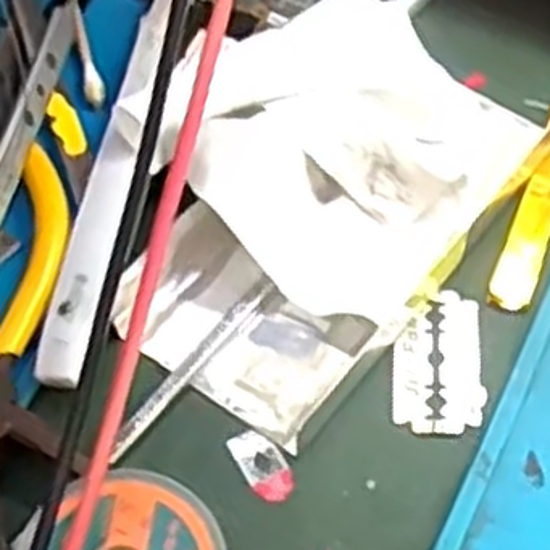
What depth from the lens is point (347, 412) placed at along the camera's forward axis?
28.0cm

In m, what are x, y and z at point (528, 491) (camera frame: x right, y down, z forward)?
(0.061, 0.052, 0.262)

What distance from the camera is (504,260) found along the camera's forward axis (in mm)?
302

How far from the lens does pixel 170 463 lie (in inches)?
10.84

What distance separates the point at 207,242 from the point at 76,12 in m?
0.086

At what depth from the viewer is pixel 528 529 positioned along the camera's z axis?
0.256 m

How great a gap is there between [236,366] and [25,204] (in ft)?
0.240

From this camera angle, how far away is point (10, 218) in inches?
12.00

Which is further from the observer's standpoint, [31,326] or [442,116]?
[442,116]

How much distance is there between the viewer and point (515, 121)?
1.080 feet

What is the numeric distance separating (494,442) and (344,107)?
10.5cm

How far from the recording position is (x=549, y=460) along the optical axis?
0.872ft

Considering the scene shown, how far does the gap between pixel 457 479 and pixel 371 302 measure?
0.181 ft

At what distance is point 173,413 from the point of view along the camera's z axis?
28.2 centimetres

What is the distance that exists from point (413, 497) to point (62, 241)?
0.375 ft

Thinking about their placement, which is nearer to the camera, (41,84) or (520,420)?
(520,420)

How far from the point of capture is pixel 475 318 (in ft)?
0.965

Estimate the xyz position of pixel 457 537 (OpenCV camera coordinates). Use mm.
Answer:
(43, 62, 256)

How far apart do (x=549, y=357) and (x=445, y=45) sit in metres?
0.107

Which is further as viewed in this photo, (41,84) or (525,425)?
(41,84)

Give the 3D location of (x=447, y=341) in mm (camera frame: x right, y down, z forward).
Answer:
(45, 17, 290)
